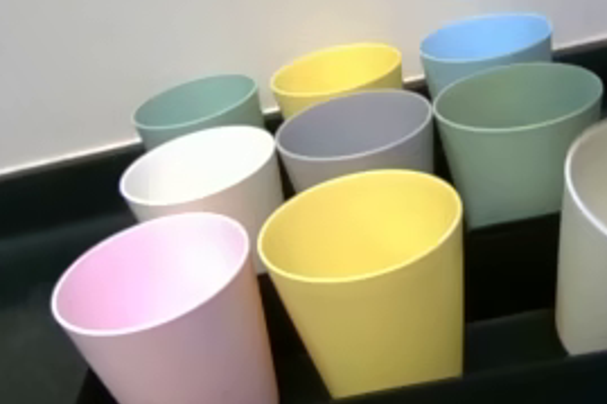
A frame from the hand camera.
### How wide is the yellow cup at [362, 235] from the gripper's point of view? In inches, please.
roughly 2.5 inches

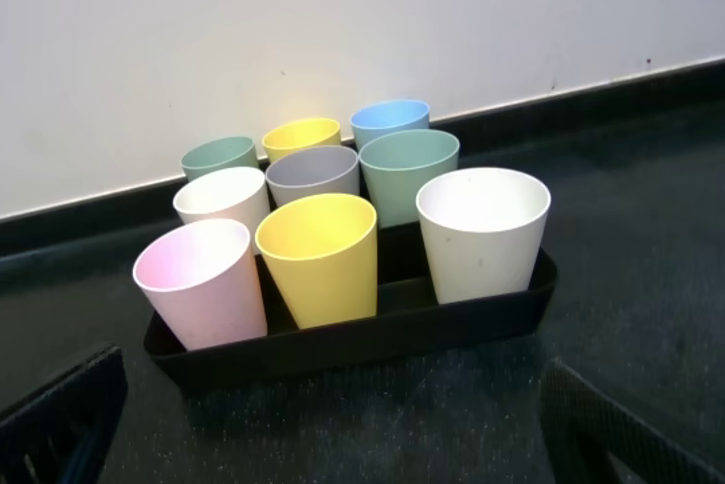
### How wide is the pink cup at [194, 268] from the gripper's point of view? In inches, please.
roughly 2.7 inches

